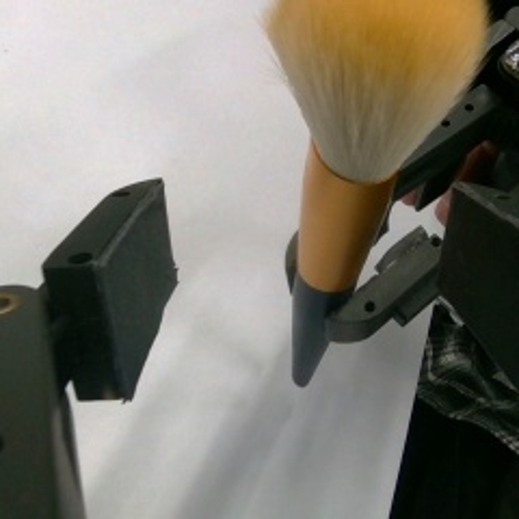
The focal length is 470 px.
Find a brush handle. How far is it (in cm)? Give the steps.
Pixel: (342, 221)
Edge pixels: (301, 213), (373, 241)
Apparent span = √((373 − 301)² + (241 − 213)²) = 77 px
Actual span ≈ 2.0 cm
Depth = focal length × actual span / apparent span = 470 × 2.0 / 77 = 12.2 cm
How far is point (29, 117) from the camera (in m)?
0.237
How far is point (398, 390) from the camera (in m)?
0.268
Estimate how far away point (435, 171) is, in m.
0.174
